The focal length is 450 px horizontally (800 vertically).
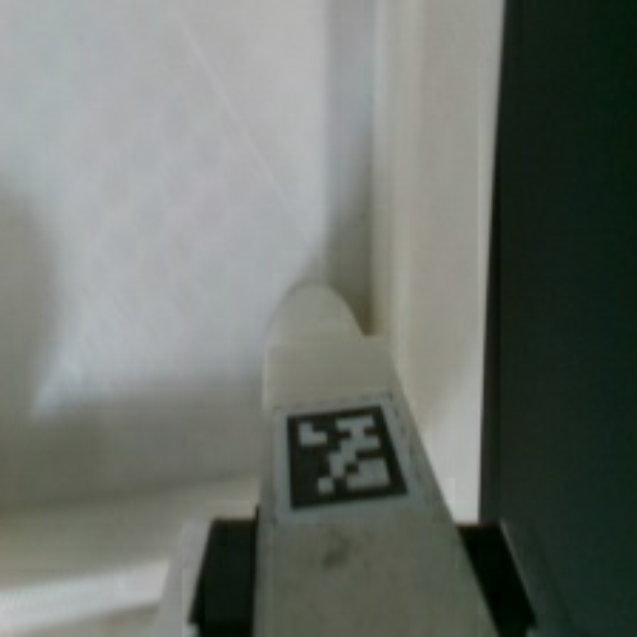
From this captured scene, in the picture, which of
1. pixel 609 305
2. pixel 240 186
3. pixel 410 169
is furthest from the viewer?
pixel 609 305

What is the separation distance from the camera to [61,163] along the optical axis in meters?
0.131

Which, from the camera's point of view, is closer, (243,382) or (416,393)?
(416,393)

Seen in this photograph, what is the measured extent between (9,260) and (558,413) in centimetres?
18.4

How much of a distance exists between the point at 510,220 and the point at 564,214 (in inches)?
0.78

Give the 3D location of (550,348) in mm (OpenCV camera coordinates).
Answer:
(81, 7, 161)

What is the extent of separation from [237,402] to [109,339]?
0.040 meters

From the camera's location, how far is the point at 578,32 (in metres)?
0.146

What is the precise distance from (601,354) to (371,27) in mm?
108

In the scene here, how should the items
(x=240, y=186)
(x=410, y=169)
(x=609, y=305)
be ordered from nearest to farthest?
(x=410, y=169), (x=240, y=186), (x=609, y=305)

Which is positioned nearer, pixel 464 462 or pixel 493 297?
pixel 464 462

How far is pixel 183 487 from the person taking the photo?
148 millimetres

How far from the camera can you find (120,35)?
0.419 feet

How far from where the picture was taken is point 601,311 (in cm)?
16.2

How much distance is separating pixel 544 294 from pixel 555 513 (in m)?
0.050

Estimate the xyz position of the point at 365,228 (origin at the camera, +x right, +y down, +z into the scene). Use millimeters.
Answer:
(14, -15, 145)

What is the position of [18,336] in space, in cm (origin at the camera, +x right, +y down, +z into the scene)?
(-9.2, 0.4, 13.6)

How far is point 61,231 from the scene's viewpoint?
0.437 feet

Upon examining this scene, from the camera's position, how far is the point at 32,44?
4.93 inches

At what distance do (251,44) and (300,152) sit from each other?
2.2 cm

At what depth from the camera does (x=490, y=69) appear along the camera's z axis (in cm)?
11.6

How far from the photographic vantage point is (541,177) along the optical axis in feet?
0.497

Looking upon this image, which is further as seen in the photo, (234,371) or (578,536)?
(578,536)
